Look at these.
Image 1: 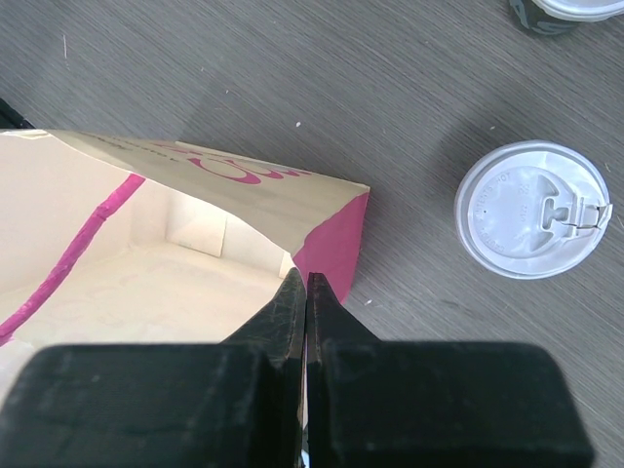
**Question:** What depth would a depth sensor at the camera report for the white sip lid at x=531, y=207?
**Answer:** 240 mm

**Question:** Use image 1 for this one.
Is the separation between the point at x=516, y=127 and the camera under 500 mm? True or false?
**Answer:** true

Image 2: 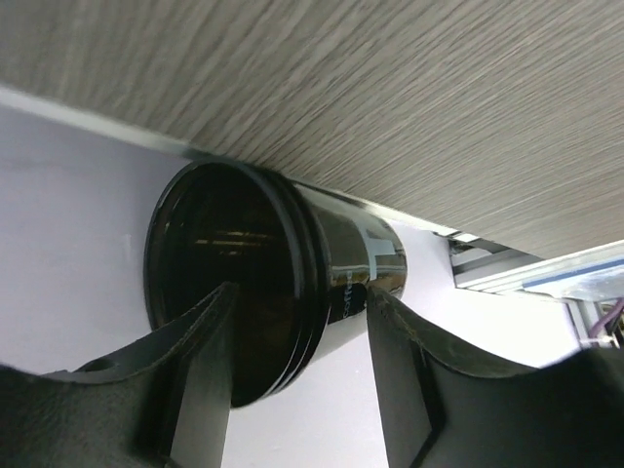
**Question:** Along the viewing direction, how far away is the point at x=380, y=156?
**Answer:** 132 mm

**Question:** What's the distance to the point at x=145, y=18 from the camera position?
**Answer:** 74 mm

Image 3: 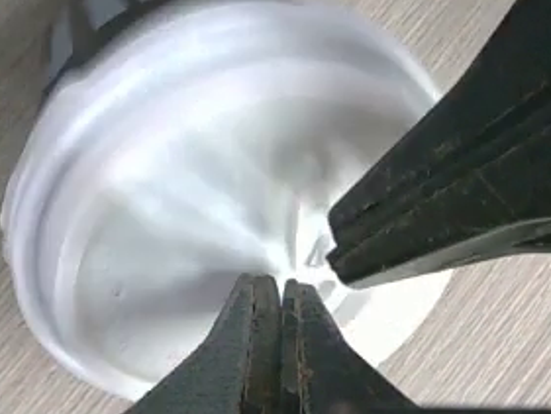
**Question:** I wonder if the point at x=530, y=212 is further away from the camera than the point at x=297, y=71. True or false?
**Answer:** false

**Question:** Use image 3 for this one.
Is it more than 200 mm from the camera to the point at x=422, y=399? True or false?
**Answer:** true

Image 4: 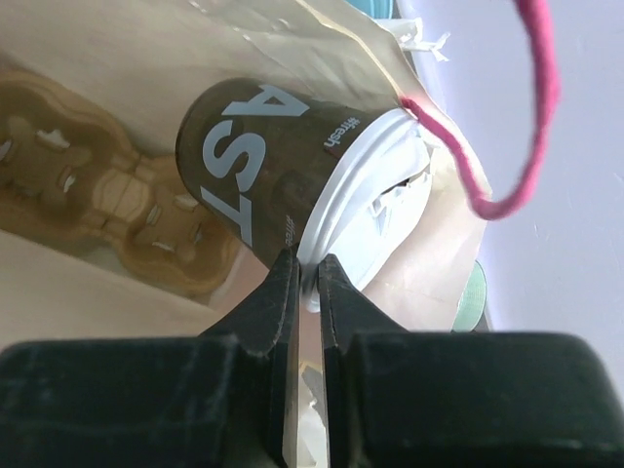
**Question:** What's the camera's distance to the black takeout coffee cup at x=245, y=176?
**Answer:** 167 mm

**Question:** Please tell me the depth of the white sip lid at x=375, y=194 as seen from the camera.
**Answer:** 144 mm

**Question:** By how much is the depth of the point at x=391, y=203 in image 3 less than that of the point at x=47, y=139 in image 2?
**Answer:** 42 mm

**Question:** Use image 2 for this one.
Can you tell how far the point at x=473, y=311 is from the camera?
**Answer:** 349 mm

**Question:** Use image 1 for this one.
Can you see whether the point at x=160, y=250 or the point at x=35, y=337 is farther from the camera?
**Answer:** the point at x=160, y=250

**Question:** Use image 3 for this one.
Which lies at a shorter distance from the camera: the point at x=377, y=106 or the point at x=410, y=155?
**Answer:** the point at x=410, y=155

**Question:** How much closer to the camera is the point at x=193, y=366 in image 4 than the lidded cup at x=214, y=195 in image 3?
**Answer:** 105 mm

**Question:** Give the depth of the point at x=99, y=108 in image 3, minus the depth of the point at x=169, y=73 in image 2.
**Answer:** 45 mm

